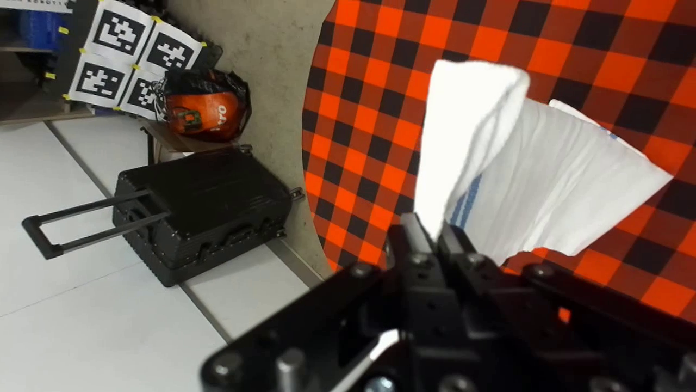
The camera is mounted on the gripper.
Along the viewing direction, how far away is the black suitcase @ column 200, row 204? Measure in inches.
approx. 59.9 in
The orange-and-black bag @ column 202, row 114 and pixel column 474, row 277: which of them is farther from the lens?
the orange-and-black bag @ column 202, row 114
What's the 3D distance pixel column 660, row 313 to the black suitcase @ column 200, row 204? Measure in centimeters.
approx. 155.5 cm
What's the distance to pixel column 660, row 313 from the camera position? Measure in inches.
approx. 4.1 in
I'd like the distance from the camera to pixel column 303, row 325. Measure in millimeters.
approx. 98 mm
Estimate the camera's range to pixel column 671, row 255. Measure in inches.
approx. 19.7 in
